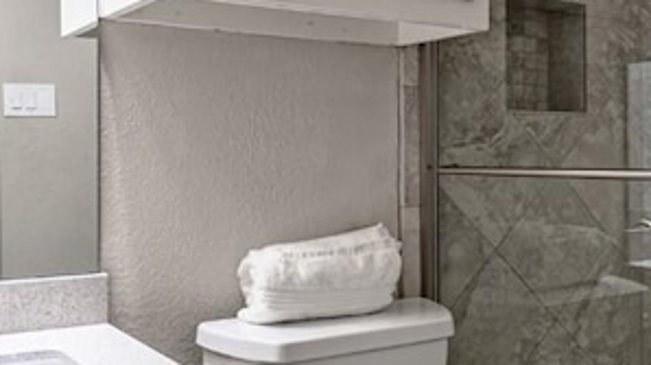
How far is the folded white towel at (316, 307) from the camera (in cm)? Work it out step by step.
Opposite edges: (239, 308), (386, 308)
Actual size ≈ 27.7 cm
Apparent size = 386 - 239 = 147 px
Focal length ≈ 890 px
Depth = focal length × actual size / apparent size = 890 × 27.7 / 147 = 167.7 cm
